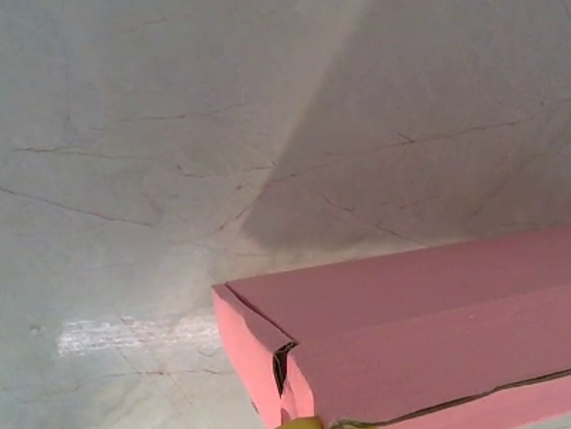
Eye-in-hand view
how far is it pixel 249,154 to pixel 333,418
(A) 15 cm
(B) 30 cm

A

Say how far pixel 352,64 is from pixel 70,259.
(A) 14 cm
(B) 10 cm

A

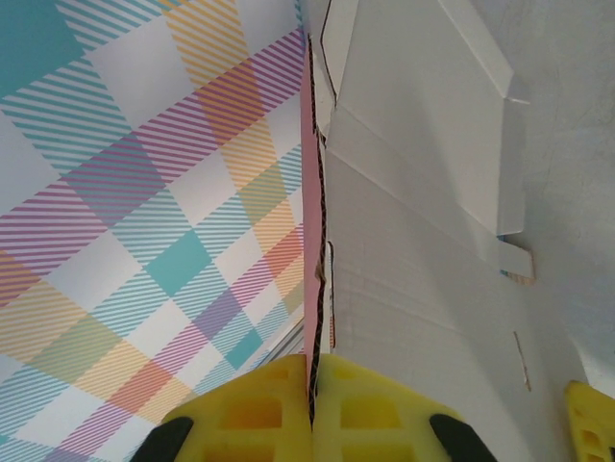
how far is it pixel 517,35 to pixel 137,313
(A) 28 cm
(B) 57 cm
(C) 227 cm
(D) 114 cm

B

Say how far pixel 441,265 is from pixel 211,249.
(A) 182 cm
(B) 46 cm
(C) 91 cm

B

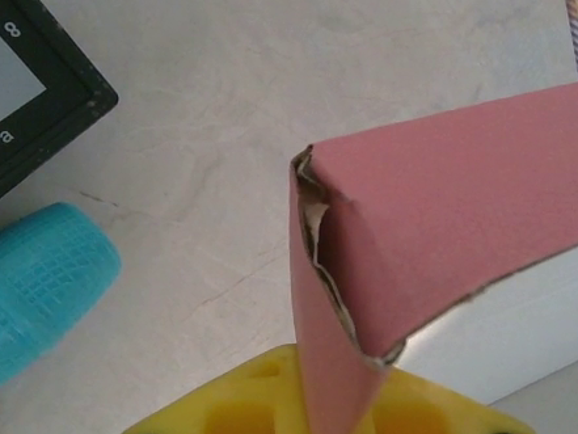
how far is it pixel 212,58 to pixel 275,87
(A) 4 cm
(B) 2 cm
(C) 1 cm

A

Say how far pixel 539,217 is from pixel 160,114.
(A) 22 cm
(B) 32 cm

A

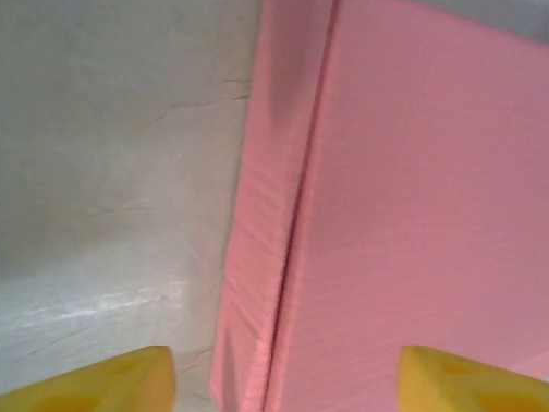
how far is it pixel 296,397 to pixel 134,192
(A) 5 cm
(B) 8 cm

B

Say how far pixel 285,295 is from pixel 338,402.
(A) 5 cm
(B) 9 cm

A

